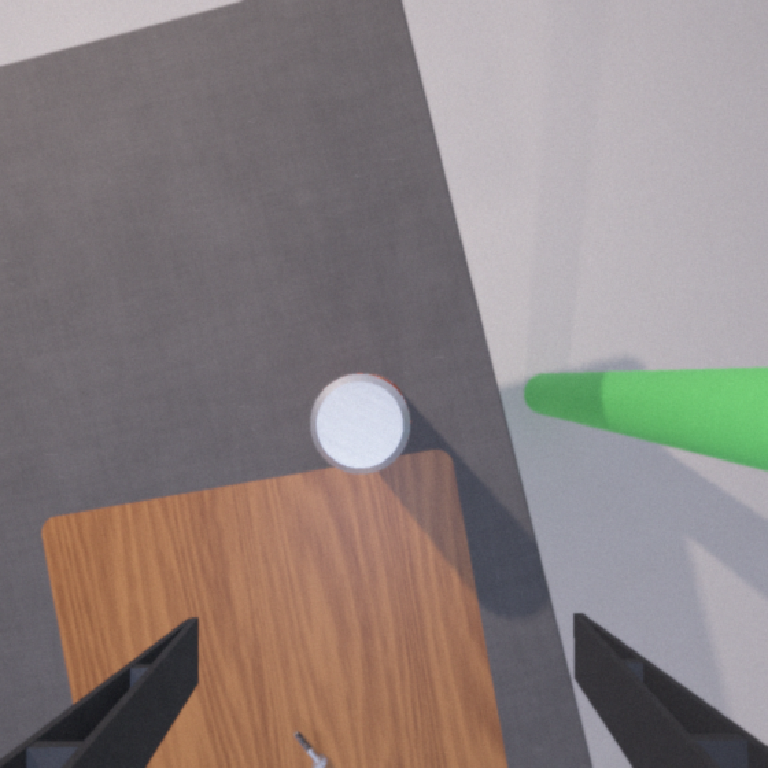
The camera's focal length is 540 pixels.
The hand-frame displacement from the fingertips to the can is 1.3cm to the left, 5.3cm up and 13.3cm forward.
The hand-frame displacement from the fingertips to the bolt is 5.1cm to the left, 21.0cm down and 26.8cm forward.
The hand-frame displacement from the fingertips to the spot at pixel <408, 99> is 1.8cm to the right, 29.4cm up and 25.9cm forward.
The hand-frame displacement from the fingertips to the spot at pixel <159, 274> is 17.4cm to the left, 16.1cm up and 26.8cm forward.
